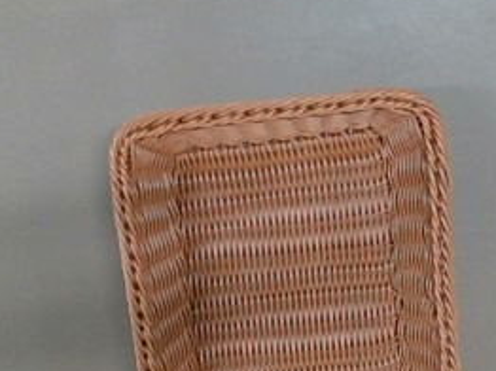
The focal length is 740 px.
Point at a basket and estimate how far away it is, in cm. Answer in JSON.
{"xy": [284, 226], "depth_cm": 59.6}
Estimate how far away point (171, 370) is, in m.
0.578
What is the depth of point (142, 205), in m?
0.564
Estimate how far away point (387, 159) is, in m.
0.585
